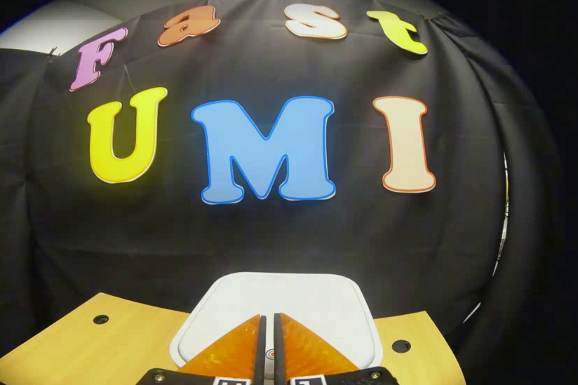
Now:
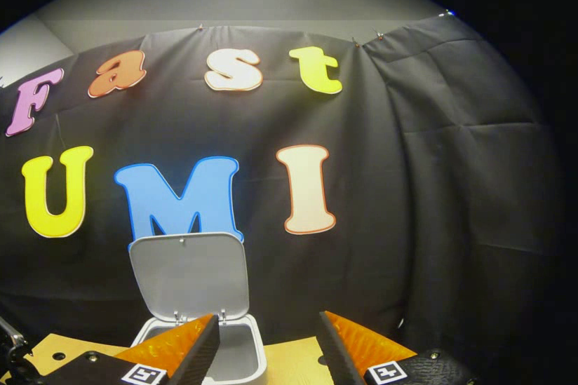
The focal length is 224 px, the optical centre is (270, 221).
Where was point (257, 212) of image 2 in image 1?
[352, 162]
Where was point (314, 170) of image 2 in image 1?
[414, 123]
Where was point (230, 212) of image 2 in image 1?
[323, 158]
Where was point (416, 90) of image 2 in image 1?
[495, 62]
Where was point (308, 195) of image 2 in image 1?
[409, 149]
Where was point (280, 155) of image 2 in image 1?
[377, 103]
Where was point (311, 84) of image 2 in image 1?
[397, 41]
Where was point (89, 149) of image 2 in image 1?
[163, 90]
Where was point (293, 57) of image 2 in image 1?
[372, 17]
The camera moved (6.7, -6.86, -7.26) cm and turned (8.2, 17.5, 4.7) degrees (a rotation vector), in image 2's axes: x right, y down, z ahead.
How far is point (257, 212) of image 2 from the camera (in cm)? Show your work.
Same point in image 1: (352, 162)
Lens distortion: too large to triangulate
Depth by eye ≈ 63.6 cm
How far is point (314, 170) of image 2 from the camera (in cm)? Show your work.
Same point in image 1: (414, 123)
Lens distortion: too large to triangulate
Depth by eye ≈ 66.4 cm
